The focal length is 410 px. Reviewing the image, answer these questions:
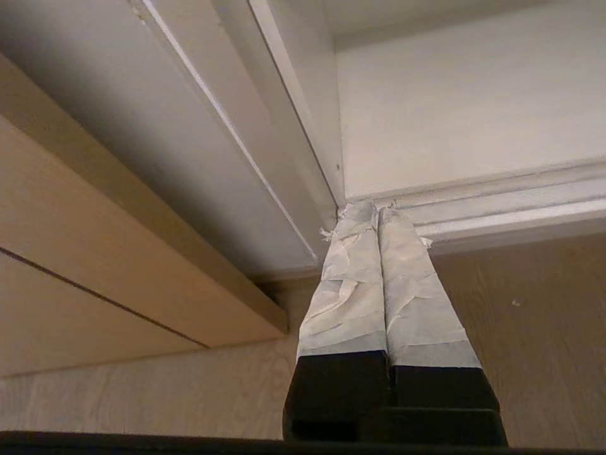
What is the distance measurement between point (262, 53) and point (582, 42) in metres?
0.68

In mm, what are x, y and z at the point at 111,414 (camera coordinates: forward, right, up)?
(711, -323, -316)

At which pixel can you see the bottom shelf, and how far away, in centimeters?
(529, 101), 72.7 centimeters

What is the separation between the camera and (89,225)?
0.38m

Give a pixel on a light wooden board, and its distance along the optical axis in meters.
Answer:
(43, 253), 0.418 meters

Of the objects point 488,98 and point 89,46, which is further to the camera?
point 488,98

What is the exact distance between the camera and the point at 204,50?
36.3cm

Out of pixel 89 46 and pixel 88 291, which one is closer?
pixel 89 46

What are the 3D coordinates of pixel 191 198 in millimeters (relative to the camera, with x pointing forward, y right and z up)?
(524, -138, 36)

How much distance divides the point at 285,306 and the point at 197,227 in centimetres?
23.2

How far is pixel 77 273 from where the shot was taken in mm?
457

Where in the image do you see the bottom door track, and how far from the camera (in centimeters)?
[560, 196], 63.4 centimeters

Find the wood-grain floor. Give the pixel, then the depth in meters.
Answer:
[592, 329], 0.588 meters

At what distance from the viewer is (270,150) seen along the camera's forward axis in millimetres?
471

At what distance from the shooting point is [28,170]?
0.32 m

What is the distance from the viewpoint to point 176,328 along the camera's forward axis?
0.61m

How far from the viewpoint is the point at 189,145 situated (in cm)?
44.7

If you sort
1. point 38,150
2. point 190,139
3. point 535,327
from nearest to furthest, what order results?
point 38,150 → point 190,139 → point 535,327

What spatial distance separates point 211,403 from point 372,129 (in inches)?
22.37

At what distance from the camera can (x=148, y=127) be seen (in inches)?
16.63

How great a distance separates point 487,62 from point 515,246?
37.9 centimetres

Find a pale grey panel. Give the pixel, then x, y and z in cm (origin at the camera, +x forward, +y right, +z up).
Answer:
[138, 139], at (43.6, -16.8, 9.0)
